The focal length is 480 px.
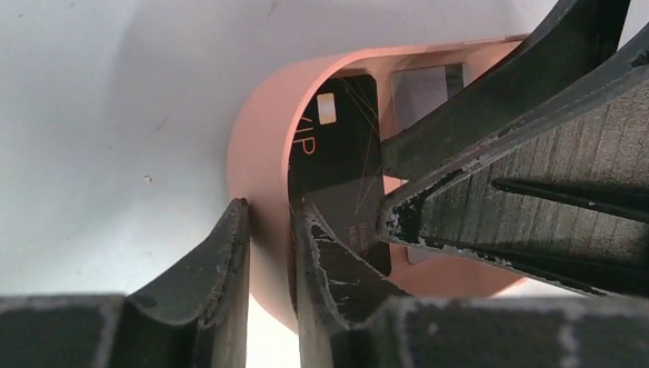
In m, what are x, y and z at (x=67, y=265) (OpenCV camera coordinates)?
(-0.076, 0.024, 0.136)

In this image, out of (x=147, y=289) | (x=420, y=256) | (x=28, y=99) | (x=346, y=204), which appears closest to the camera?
(x=147, y=289)

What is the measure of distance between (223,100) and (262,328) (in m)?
0.087

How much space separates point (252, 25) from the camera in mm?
165

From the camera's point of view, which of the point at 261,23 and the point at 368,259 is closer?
the point at 261,23

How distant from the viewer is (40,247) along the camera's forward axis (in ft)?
0.431

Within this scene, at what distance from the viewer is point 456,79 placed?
21.5 centimetres

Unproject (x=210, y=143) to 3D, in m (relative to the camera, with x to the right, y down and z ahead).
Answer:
(-0.039, -0.014, 0.161)

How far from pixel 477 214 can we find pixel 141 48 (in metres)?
0.112

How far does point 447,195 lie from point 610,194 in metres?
0.041

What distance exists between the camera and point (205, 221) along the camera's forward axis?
0.163m

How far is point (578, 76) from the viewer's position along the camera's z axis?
0.180 m

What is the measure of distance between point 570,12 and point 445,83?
0.182 feet

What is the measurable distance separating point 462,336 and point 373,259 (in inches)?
6.68

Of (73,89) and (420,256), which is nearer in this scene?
(73,89)

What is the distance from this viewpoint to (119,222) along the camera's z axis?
14.5 centimetres

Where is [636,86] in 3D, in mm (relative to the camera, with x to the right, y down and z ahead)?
(72, -23, 116)

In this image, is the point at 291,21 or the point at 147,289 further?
the point at 291,21

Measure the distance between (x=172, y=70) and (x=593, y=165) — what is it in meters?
0.124

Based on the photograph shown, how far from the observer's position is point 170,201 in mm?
154

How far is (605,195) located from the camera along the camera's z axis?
131mm

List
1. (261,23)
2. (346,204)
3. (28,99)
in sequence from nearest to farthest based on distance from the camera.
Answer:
(28,99), (261,23), (346,204)

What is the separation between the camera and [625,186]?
5.15 inches
